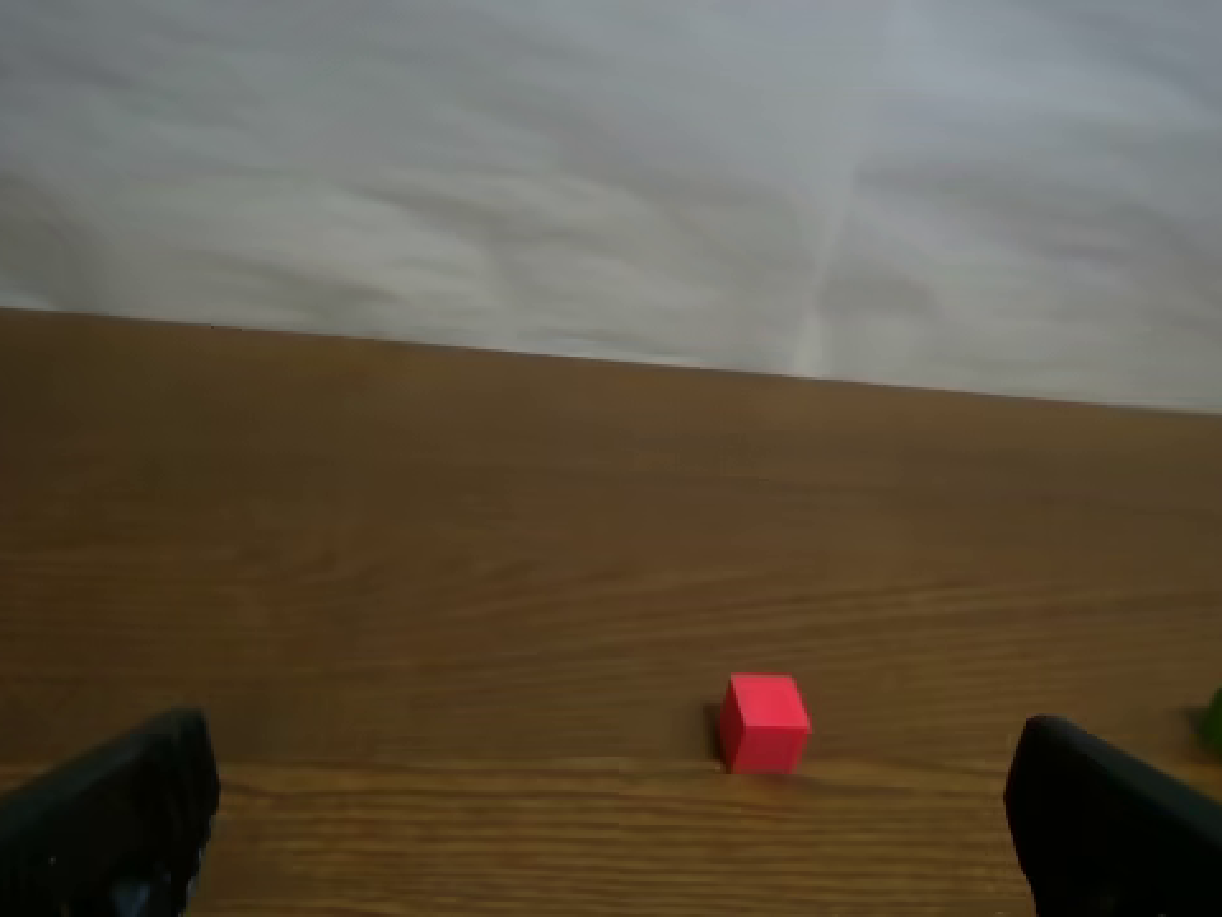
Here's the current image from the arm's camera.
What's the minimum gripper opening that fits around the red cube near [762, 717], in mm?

33 mm

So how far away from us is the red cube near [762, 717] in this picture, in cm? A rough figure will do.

31 cm

